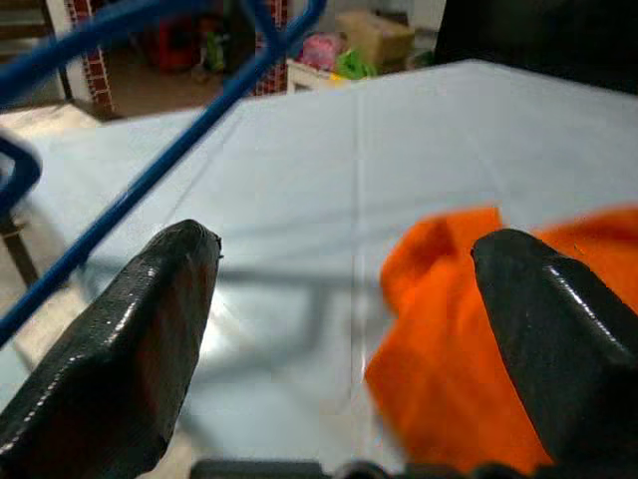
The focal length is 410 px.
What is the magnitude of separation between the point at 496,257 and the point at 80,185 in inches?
10.20

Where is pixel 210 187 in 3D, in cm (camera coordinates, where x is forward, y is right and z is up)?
(27.4, -7.2, 3.3)

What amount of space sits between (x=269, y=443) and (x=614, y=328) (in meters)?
0.115

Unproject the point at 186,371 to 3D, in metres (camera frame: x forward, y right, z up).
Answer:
(0.080, -0.026, -0.027)

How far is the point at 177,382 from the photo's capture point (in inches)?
2.95

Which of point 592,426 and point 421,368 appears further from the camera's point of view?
point 421,368

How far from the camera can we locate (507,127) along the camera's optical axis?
1.385 ft

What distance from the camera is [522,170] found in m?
0.337

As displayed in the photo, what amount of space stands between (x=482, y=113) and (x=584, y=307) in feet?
1.455

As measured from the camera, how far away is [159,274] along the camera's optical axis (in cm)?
7.1

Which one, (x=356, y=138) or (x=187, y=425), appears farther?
(x=356, y=138)

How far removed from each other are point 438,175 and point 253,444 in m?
0.243

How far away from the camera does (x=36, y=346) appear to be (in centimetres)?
16.8

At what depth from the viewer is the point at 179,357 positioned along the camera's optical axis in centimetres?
7.6

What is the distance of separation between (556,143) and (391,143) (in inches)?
6.92

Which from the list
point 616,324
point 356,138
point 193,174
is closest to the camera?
point 616,324

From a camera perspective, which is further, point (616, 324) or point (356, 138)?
point (356, 138)

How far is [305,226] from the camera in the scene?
24.7 cm

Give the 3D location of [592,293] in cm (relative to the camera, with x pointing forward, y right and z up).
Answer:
(6.8, 4.6, -1.0)

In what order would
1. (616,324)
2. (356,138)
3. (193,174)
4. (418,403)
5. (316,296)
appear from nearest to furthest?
(616,324) → (418,403) → (316,296) → (193,174) → (356,138)

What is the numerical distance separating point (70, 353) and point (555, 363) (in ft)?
0.255

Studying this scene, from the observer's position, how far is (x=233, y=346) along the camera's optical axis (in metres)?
0.171

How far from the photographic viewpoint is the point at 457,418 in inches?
5.12
